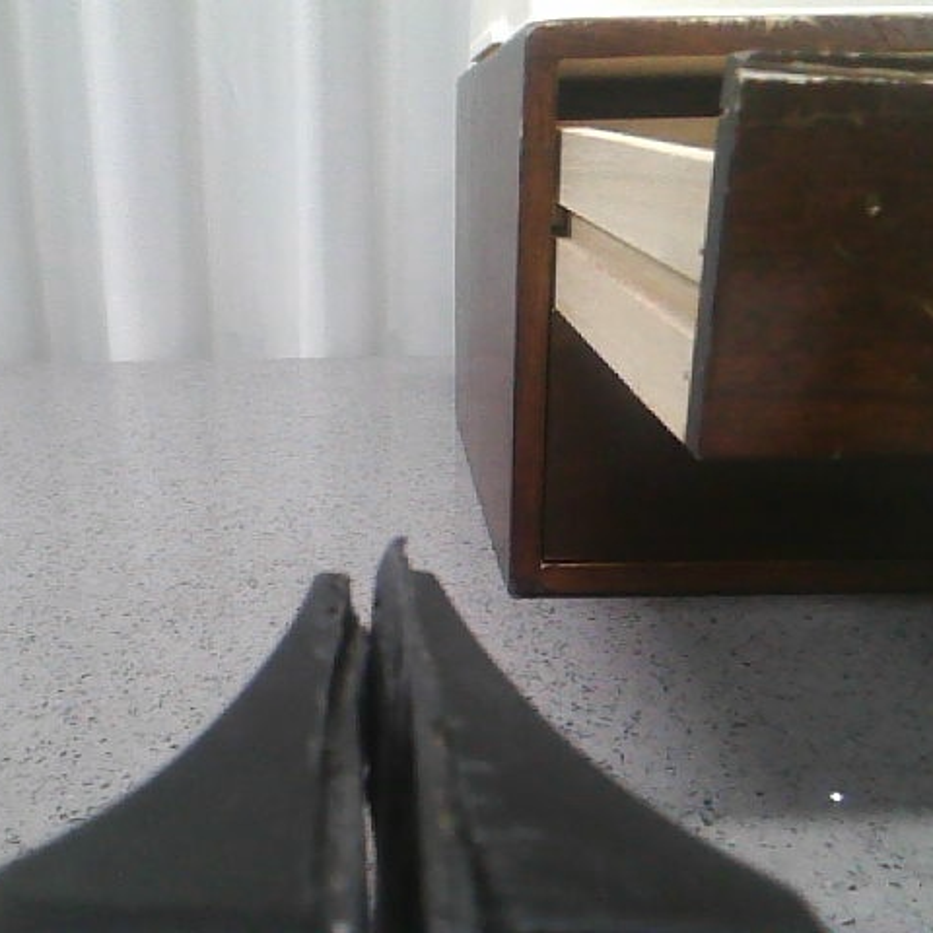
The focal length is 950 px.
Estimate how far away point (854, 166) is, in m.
0.18
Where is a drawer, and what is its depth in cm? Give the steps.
Pixel: (776, 263)
Edge pixels: (776, 53), (776, 457)
Size in the image = 457 - 53 = 404 px
Physical size ≈ 7.9 cm
Distance from the camera = focal length * physical size / size in the image = 950 * 7.9 / 404 = 18.6 cm
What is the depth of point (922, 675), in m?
0.32
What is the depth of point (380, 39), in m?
0.72
